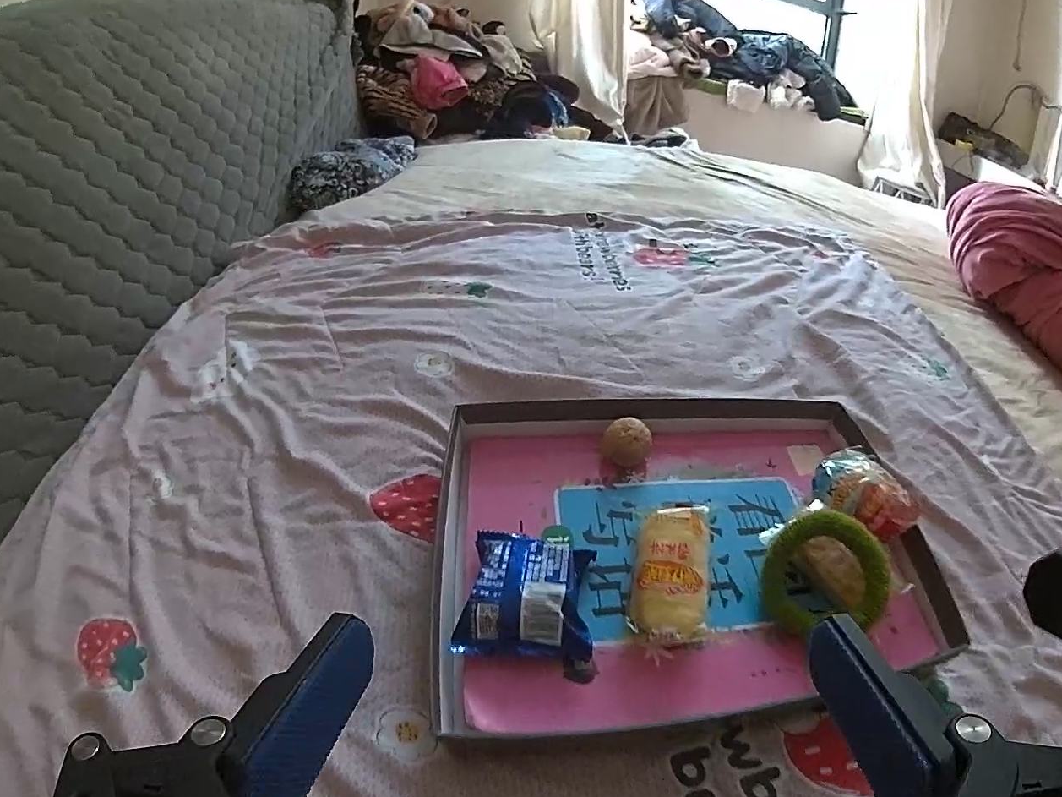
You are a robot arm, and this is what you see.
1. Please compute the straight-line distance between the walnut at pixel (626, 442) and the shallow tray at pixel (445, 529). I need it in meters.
~0.136 m
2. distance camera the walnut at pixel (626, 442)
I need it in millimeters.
356 mm.
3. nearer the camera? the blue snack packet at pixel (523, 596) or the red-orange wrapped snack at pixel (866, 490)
The blue snack packet, I think.
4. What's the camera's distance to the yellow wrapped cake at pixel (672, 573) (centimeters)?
Approximately 27.8 cm.
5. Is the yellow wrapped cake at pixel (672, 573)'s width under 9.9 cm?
yes
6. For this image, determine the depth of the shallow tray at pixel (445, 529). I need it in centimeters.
About 29.3 cm from the camera.
